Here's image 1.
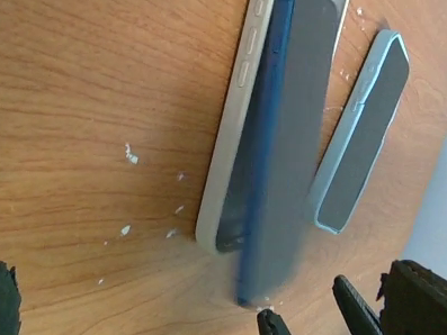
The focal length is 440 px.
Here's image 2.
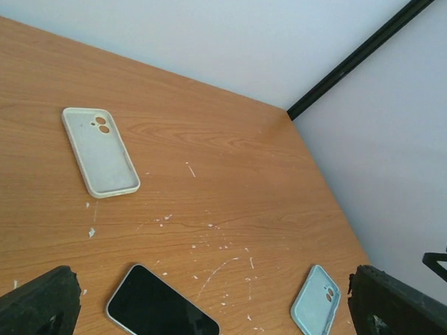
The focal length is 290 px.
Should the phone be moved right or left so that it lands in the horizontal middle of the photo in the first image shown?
Left.

